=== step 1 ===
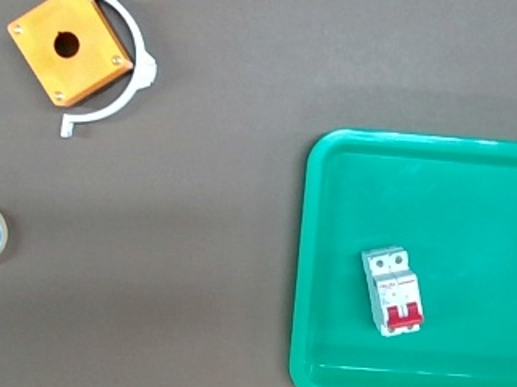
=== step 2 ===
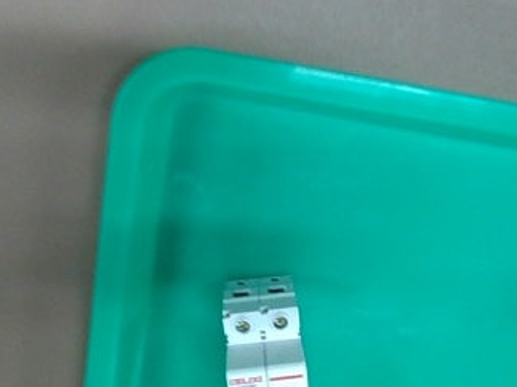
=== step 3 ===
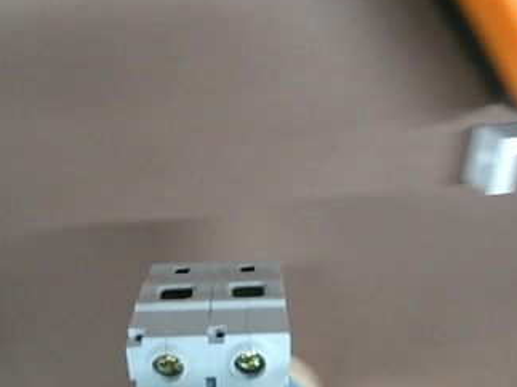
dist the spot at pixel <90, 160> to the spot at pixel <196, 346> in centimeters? Roughly 10.6 cm
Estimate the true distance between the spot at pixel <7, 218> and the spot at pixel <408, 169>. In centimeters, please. Roughly 15.0 cm
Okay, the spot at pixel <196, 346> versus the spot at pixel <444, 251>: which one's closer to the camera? The spot at pixel <196, 346>
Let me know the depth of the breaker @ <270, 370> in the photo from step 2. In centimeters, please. Roughly 27.2 cm
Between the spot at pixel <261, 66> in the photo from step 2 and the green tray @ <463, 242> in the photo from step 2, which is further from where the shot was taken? The green tray @ <463, 242> in the photo from step 2
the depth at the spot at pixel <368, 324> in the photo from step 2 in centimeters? Roughly 33.6 cm
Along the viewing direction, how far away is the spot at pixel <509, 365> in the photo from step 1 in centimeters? Roughly 61.7 cm
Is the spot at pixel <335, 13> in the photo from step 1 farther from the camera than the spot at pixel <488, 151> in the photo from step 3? Yes
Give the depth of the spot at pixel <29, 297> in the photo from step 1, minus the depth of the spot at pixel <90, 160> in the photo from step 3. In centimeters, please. 38.3 cm
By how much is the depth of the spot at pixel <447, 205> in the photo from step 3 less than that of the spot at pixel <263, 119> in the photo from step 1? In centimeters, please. 35.2 cm
